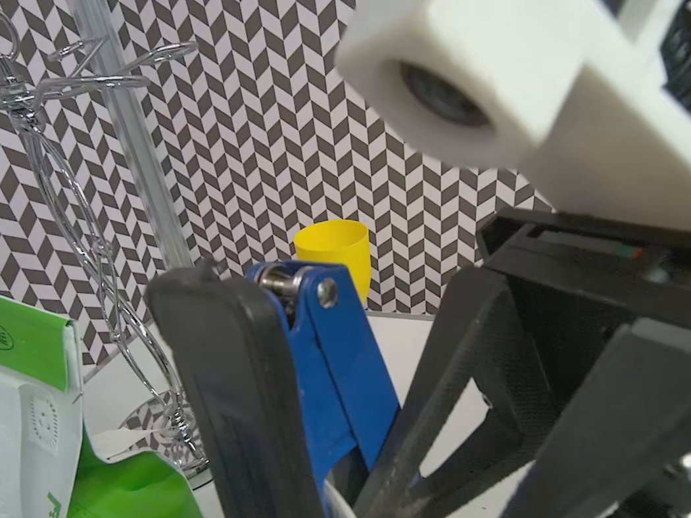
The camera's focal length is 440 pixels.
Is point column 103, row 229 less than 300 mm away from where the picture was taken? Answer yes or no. no
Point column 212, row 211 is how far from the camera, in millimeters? approx. 747 mm
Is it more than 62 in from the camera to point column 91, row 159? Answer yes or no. no
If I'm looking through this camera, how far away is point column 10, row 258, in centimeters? approx. 54 cm
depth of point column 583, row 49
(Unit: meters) approx. 0.07 m
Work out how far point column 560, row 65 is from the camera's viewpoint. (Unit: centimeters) approx. 7 cm
